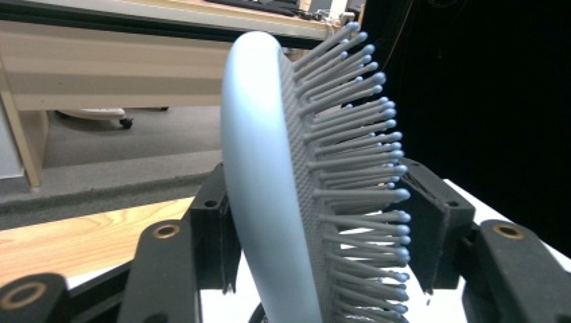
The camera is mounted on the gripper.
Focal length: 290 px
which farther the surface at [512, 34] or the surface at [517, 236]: the surface at [512, 34]
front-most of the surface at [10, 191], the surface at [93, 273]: the surface at [93, 273]
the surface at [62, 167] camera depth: 128.3 cm
